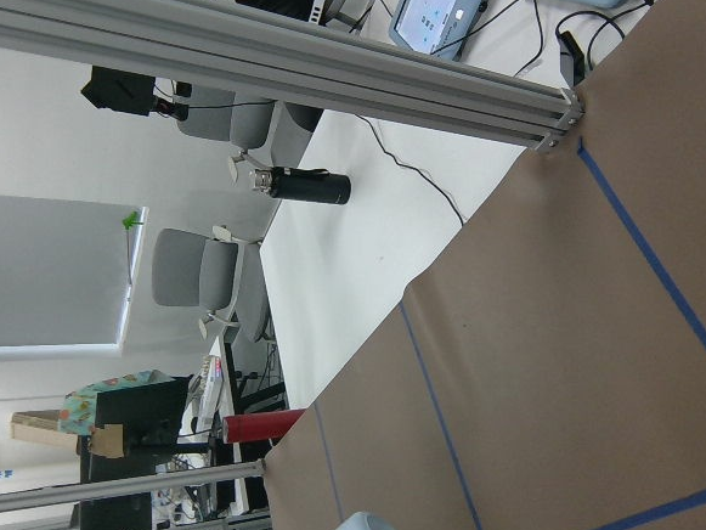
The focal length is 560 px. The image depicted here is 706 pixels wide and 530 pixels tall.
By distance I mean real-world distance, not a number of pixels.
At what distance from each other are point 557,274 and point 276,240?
1216 millimetres

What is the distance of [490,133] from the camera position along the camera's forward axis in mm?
580

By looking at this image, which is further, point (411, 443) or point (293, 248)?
point (293, 248)

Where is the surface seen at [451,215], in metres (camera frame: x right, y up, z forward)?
(0.170, 0.085, 0.964)

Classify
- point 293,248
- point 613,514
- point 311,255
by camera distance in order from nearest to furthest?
1. point 613,514
2. point 311,255
3. point 293,248

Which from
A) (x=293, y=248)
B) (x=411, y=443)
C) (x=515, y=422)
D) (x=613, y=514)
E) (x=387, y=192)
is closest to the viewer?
(x=613, y=514)

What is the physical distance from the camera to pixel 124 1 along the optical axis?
385 millimetres

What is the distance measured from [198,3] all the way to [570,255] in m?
0.440

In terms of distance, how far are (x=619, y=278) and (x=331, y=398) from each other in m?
0.703

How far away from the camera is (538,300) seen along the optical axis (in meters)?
0.647

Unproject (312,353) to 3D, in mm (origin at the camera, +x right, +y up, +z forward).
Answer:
(-105, -230, 1472)

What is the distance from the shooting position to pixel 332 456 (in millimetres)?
1119

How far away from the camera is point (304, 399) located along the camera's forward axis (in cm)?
150.8

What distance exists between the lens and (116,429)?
6.834 ft

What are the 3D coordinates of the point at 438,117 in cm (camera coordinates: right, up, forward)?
(8.3, 14.3, 54.3)

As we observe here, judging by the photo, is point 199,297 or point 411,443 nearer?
point 411,443

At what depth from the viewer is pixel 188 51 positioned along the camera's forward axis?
423 millimetres

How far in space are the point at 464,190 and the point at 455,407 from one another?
36.3 cm

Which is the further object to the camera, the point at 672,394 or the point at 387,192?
the point at 387,192

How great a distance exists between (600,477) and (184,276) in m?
2.782

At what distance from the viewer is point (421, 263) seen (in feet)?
3.421

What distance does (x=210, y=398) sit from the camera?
2.282m

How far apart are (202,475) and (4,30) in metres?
1.202
